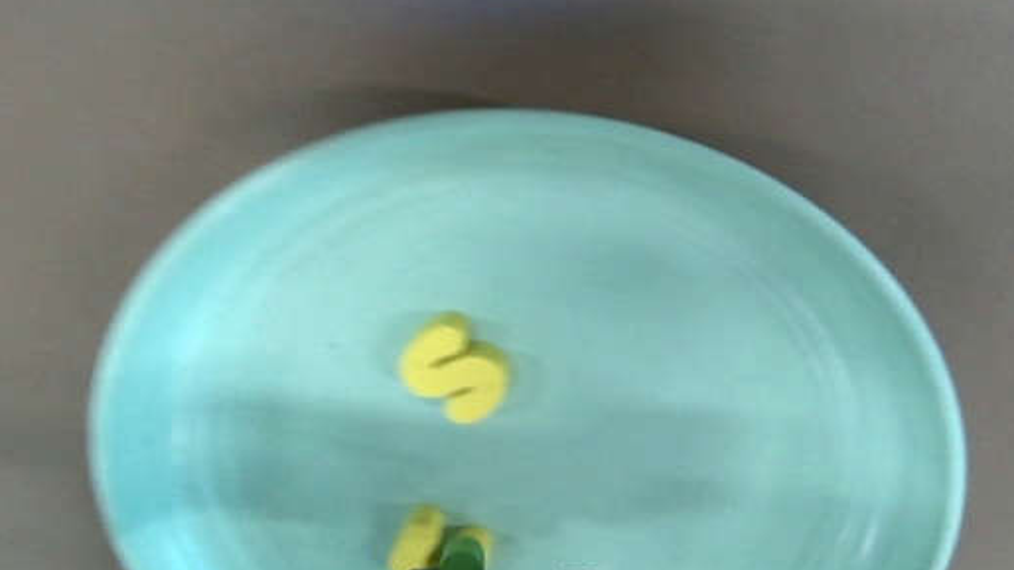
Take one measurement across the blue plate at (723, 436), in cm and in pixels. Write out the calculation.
True span ≈ 18.3 cm
Edges: (93, 394), (959, 419)
Span in pixels = √((959 − 93)² + (419 − 394)²) = 866 px
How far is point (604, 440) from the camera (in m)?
0.191
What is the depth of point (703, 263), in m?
0.165
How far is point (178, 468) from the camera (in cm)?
18.3
